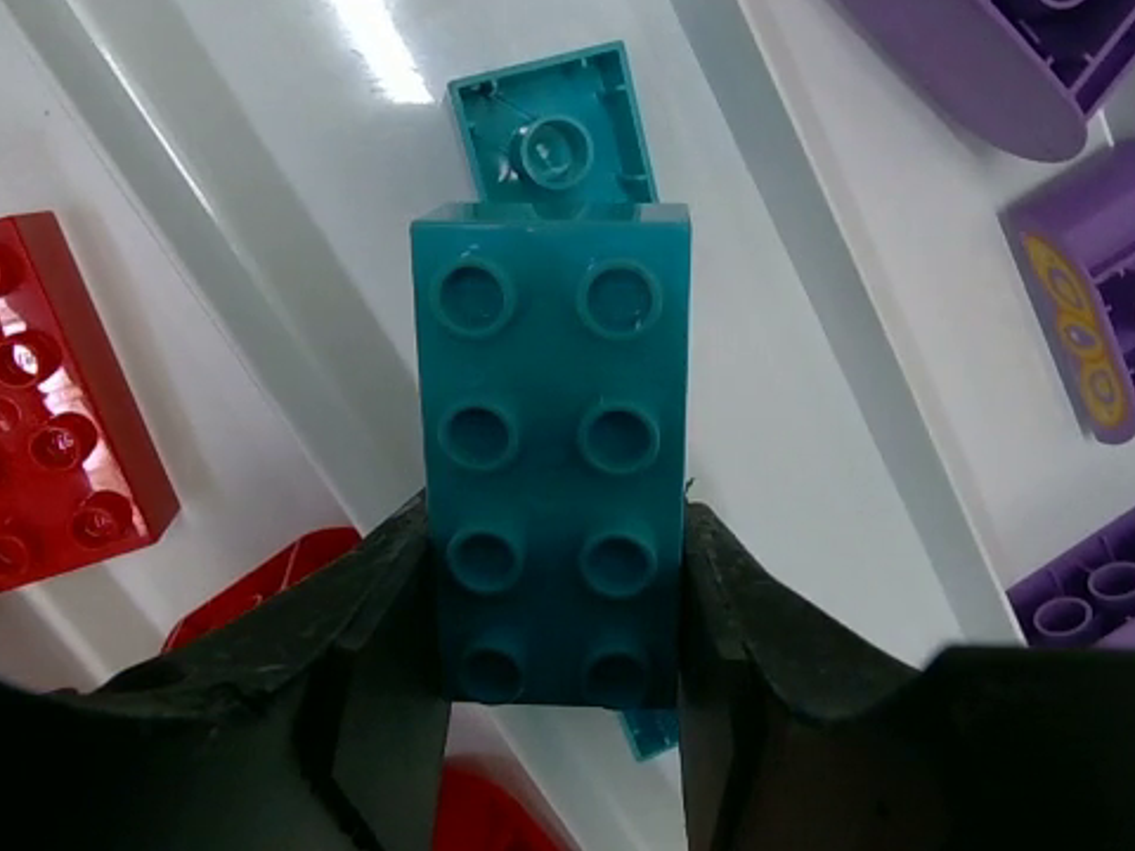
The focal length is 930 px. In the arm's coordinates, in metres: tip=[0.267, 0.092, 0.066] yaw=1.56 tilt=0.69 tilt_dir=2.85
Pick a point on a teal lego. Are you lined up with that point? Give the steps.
Teal lego: at (547, 306)
Where the gripper would land if lowered vertically: (565, 514)
Offset right in the image ≈ -0.006 m
Offset up in the image ≈ 0.036 m
Image right, in the arm's axes = (cos(yaw), sin(yaw)) = (cos(1.56), sin(1.56)) = (0.011, 1.000)
Image up, in the arm's axes = (-sin(yaw), cos(yaw)) = (-1.000, 0.011)
Move = offset right × image right + offset up × image up = -0.006 × (0.011, 1.000) + 0.036 × (-1.000, 0.011) = (-0.036, -0.006) m
New position = tip + move = (0.267, 0.092) + (-0.036, -0.006) = (0.231, 0.086) m
Distance to move = √((-0.036)² + (-0.006)²) = 0.036 m
Lined up (within 0.02 m)? 0.036 ≥ 0.02, so no
